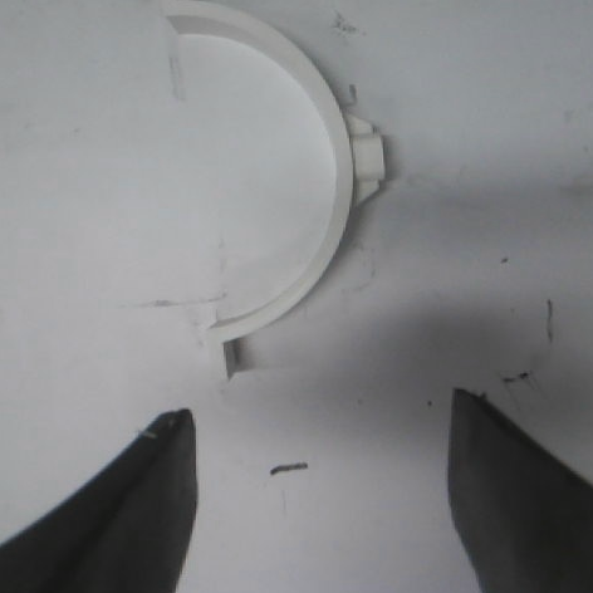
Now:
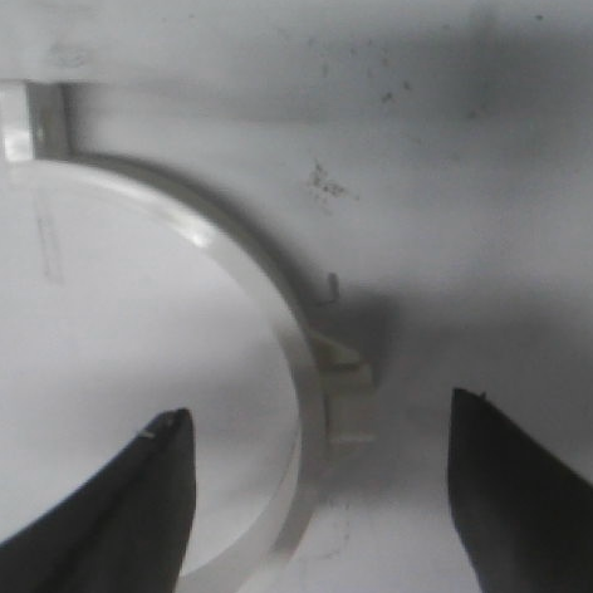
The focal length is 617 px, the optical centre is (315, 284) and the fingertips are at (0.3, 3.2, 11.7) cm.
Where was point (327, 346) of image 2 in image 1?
[352, 122]
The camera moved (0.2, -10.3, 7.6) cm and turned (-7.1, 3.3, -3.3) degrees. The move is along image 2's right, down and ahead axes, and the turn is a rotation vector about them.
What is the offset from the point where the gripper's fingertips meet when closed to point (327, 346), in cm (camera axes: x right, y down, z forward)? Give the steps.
Same point in image 1: (352, 122)
Lens distortion: small
Corrected for the turn = (352, 122) rotated by (7.1, -3.3, 3.3) degrees = (329, 39)
Parallax in y = 39 - 346 = -307 px
Pixels from centre = 39 - 284 = -245 px
Depth = (focal length * move down - pixels from centre * move ahead) / parallax = (617 * (-10.3) - (-245) * 7.6) / (-307) = (-6355.1 - (-1862)) / (-307) = -4493.1 / (-307) = 14.6 cm
Right of the camera = (x - centre x) * depth / focal length = (327 - 315) * 14.6 / 617 = 0.3 cm
Down from the camera = (y - centre y) * depth / focal length = (346 - 284) * 14.6 / 617 = 1.5 cm
From the fingertips = (right, down, depth) - fingertips = (0.3, 1.5, 14.6) - (0.3, 3.2, 11.7) = (0.0, -1.7, 2.9) cm
Between the fingers? no
